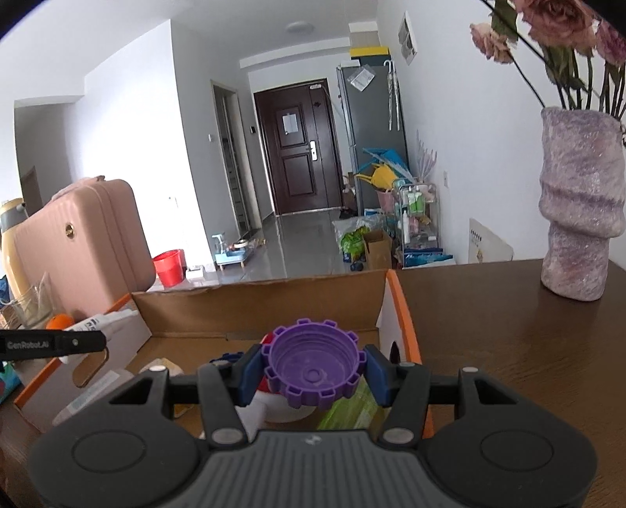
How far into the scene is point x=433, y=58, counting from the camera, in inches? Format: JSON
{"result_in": 44.3}

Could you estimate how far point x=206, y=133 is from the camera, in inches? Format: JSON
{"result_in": 104.9}

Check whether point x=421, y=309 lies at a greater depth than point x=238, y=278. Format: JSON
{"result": false}

